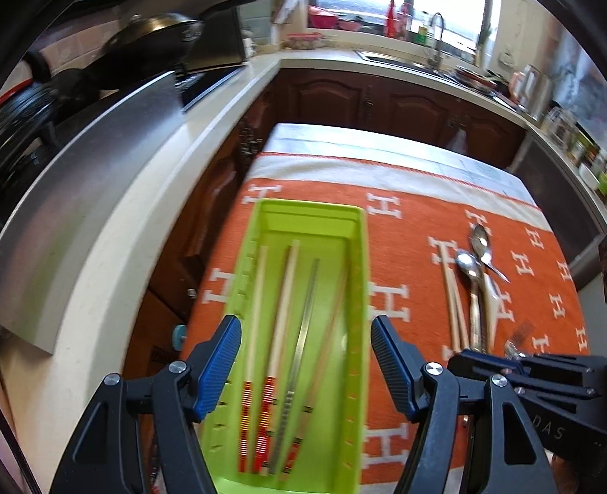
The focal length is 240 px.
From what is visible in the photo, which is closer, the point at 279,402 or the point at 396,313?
the point at 279,402

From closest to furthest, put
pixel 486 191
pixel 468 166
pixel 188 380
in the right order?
pixel 188 380 < pixel 486 191 < pixel 468 166

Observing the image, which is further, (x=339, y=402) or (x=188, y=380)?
(x=339, y=402)

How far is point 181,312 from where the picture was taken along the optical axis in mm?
281

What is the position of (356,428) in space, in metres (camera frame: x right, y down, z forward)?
(0.039, 0.132, 0.138)

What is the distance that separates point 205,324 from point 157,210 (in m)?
0.121

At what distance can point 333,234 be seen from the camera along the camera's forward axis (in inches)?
11.22

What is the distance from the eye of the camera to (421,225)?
0.310m

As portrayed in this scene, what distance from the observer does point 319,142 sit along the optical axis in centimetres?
43.7

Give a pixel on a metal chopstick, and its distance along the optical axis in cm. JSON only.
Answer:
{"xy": [301, 346], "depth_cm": 21.2}

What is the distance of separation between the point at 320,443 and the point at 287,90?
945 mm

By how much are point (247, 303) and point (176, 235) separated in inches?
5.14

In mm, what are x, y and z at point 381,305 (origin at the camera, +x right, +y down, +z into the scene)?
(82, 61, 239)

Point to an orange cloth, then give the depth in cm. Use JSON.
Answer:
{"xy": [414, 212], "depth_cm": 32.4}

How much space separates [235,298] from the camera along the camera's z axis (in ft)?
0.651

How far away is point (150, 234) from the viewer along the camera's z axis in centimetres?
18.7

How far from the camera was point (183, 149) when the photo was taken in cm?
24.8

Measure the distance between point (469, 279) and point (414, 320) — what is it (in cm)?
10.1

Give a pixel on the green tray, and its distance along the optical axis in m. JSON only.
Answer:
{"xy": [359, 307], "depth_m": 0.202}

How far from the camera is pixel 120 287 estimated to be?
0.480 feet
